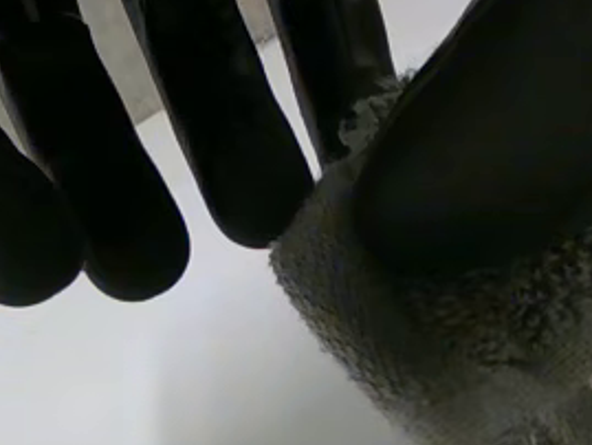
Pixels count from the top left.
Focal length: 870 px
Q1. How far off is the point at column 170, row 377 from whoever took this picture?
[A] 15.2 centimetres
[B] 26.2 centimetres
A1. B

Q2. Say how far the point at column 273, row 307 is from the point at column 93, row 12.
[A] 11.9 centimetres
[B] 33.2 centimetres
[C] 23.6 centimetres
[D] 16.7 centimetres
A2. B

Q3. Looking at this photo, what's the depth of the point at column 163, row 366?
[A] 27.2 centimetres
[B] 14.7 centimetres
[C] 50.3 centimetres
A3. A

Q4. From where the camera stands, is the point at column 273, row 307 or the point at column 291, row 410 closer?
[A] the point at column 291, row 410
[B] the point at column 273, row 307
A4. A

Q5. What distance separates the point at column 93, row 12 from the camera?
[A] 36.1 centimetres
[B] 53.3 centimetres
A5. B

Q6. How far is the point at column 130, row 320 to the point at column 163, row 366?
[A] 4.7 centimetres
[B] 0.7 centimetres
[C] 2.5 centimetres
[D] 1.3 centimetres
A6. A

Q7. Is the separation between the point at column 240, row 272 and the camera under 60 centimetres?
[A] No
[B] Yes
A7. B

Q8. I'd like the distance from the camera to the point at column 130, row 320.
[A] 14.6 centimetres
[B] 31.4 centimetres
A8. B

